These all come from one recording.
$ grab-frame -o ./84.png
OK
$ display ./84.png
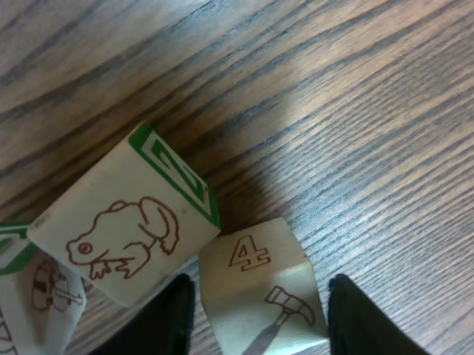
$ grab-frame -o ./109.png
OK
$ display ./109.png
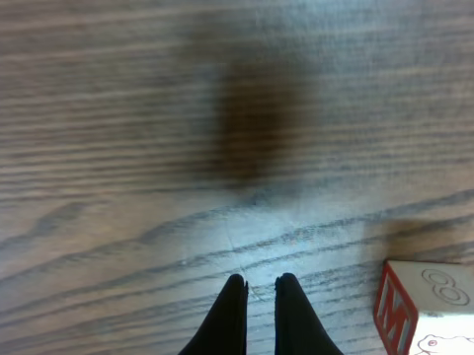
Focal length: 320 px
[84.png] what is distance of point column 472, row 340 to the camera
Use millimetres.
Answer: 144
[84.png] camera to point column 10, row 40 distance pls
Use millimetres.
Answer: 85
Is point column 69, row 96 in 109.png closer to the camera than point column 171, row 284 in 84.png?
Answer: No.
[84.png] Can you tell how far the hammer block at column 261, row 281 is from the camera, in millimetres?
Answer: 83
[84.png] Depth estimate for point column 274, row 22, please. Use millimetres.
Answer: 91
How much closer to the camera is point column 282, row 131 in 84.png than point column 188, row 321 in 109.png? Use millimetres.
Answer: 38
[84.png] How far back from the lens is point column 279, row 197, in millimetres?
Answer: 108
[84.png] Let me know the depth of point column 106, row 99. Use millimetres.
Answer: 92
